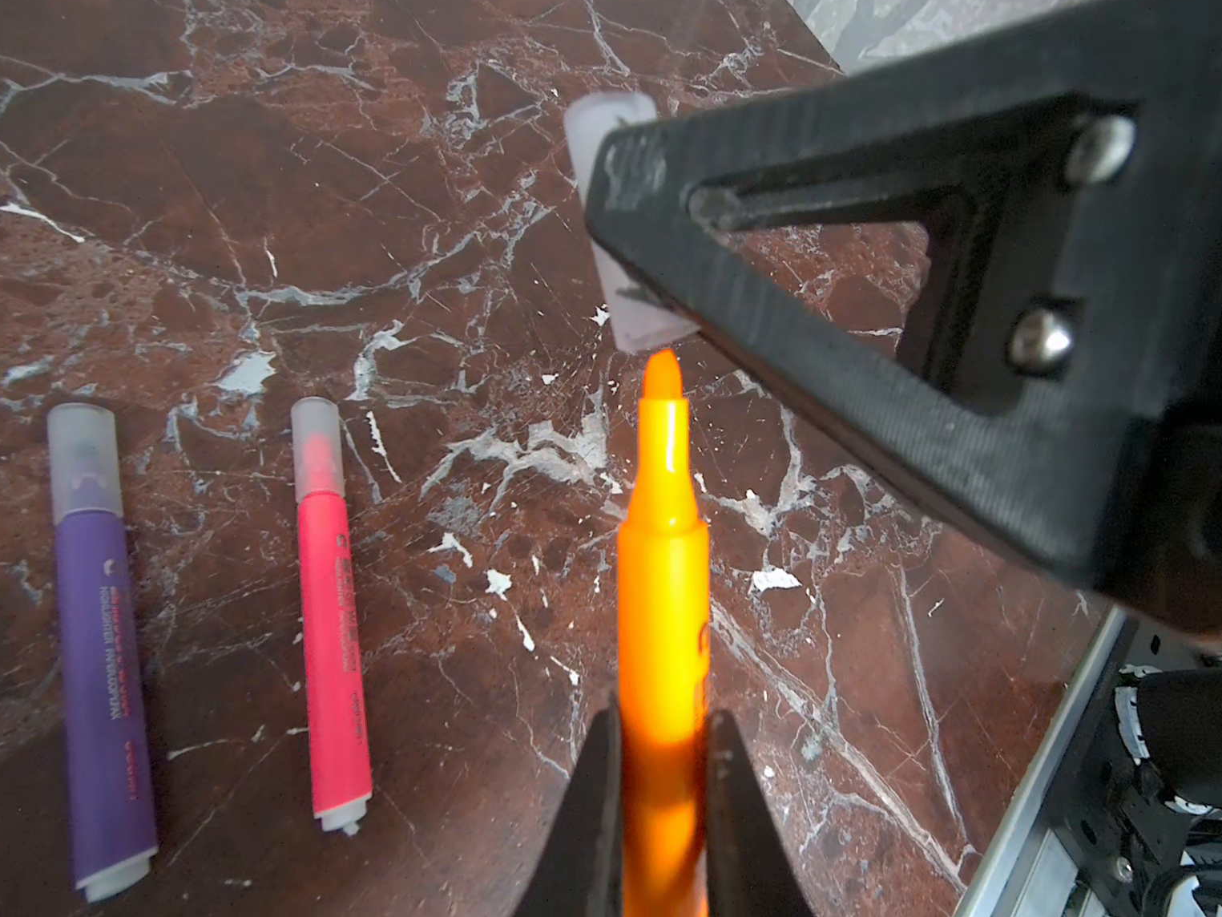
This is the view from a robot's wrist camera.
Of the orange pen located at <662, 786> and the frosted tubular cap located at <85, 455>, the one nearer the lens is the orange pen.
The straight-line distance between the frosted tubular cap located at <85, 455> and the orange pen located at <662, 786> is 21.4 cm.
